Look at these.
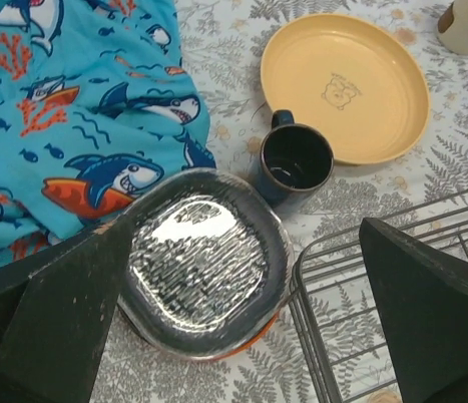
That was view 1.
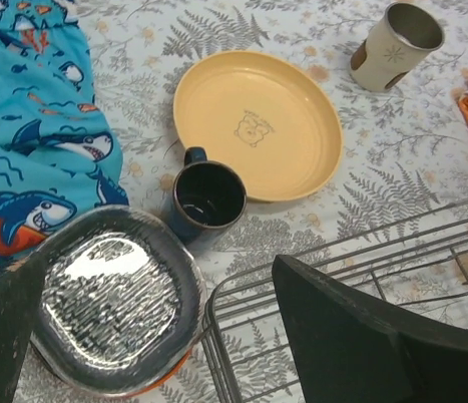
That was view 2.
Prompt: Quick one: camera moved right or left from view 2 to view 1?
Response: left

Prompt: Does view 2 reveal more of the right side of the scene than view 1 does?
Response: yes

